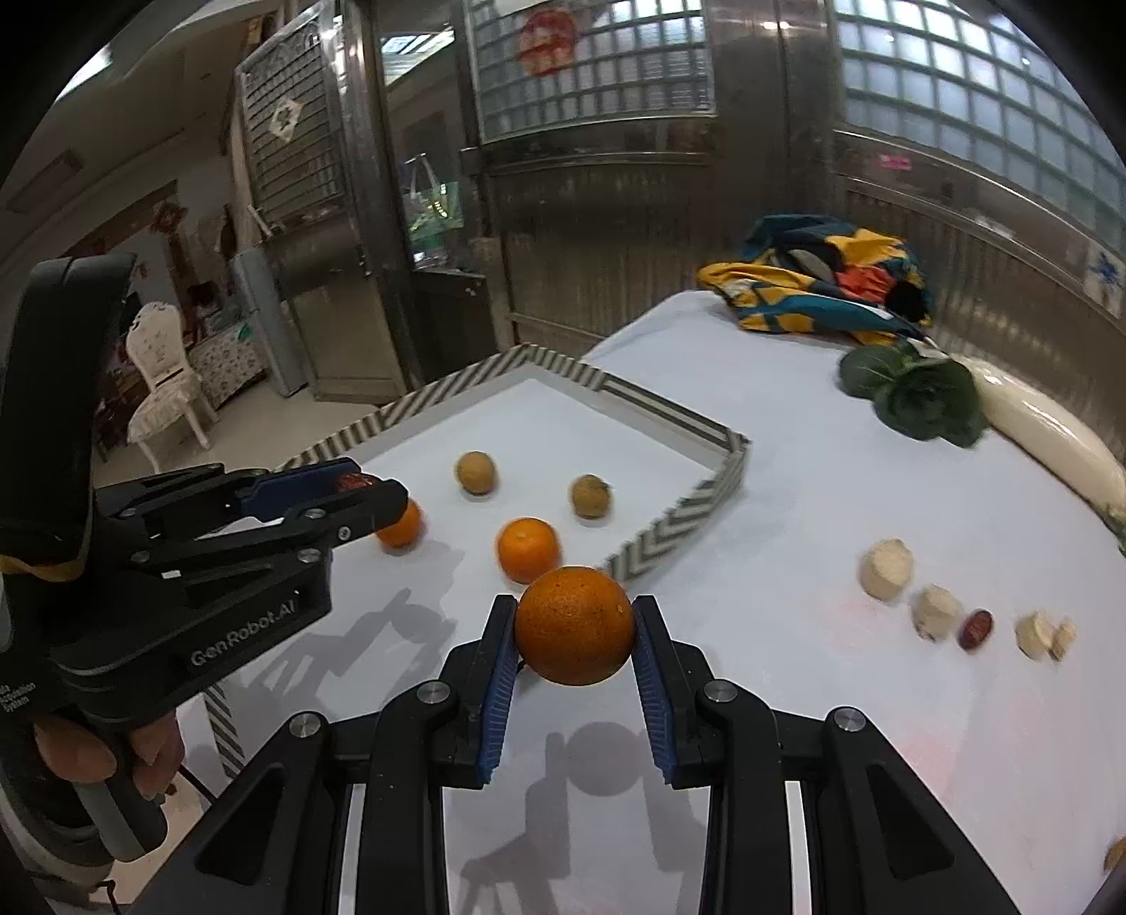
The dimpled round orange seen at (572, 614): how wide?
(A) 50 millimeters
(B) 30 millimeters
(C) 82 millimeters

(B)

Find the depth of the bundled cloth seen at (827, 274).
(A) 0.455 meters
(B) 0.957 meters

(A)

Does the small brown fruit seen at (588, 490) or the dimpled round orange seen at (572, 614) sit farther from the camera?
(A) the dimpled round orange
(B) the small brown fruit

(B)

